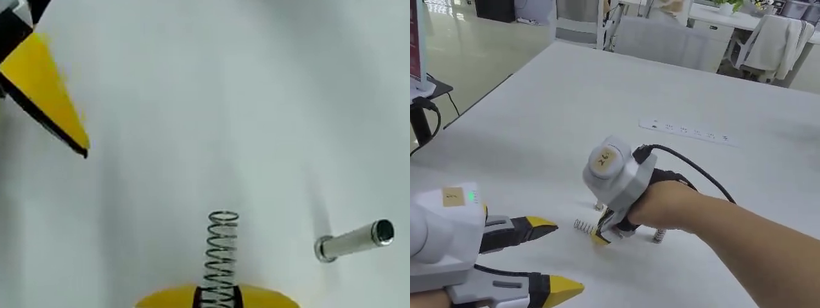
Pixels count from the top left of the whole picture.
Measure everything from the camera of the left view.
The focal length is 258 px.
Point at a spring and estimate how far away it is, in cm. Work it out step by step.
Position in the image: (223, 251)
Endpoints: (206, 261), (235, 263)
Size in pixels = √((235 − 206)² + (263 − 261)²) = 29 px
Physical size ≈ 1.6 cm
Distance = focal length × physical size ÷ size in pixels = 258 × 1.6 ÷ 29 = 14.2 cm
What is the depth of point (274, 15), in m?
0.23
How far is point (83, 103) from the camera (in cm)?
17.5
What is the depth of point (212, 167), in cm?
15.8
